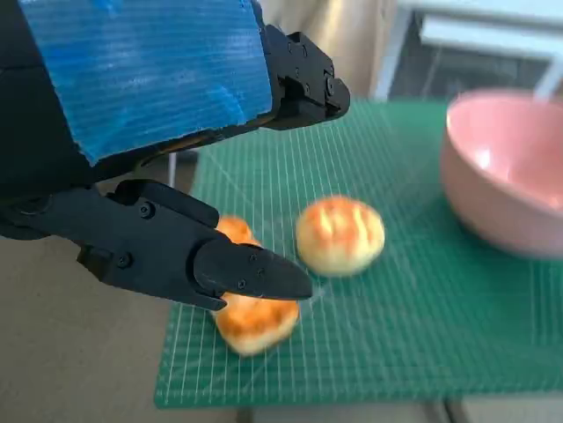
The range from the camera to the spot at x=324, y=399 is 9.3 inches.
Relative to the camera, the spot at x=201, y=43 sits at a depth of 2.4 inches.
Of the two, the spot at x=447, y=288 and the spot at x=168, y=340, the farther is the spot at x=447, y=288.
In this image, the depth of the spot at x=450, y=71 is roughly 49.9 inches.
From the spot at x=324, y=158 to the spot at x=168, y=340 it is 10.6 inches.
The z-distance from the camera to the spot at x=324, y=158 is 16.6 inches.
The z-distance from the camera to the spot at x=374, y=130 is 18.6 inches.
